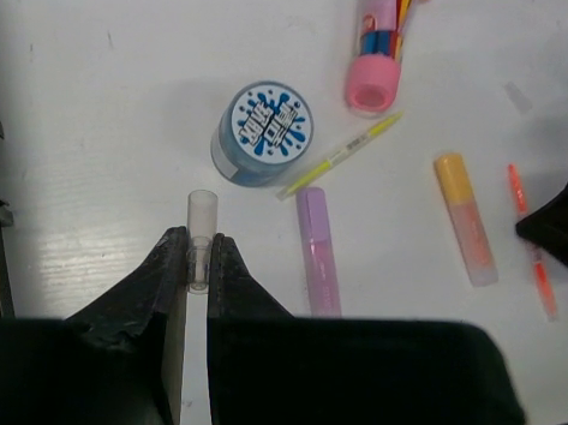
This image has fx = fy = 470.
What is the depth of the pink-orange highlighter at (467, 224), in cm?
40.8
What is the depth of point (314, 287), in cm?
37.8
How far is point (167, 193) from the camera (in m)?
0.38
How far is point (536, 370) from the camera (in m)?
0.40
